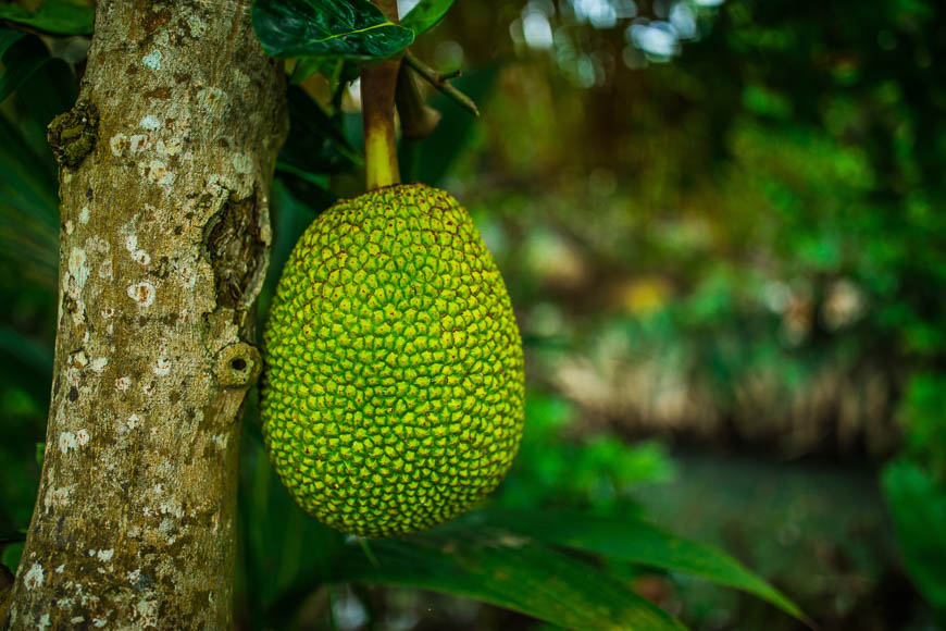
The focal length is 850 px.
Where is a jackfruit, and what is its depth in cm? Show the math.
Position in the image: (390, 365)
Endpoints: (384, 534), (397, 185)
Size in the image = sqrt((397 - 384)^2 + (534 - 185)^2) = 349 px
Real size ≈ 32.2 cm
Distance from the camera = focal length * real size / size in the image = 850 * 32.2 / 349 = 78.4 cm
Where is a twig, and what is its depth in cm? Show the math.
Position in the image: (440, 83)
Endpoints: (405, 54), (478, 111)
Size in the image = sqrt((478 - 405)^2 + (111 - 54)^2) = 93 px
Real size ≈ 8.7 cm
Distance from the camera = focal length * real size / size in the image = 850 * 8.7 / 93 = 79.5 cm
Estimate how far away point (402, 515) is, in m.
0.804
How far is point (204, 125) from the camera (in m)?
0.723
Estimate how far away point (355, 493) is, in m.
0.784
